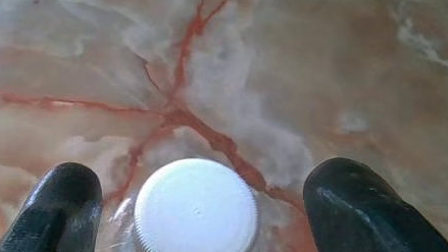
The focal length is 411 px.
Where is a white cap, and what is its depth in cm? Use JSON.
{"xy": [196, 217], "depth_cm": 9.4}
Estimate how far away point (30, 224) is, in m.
0.073
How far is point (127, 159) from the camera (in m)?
0.251
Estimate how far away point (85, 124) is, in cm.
26.0
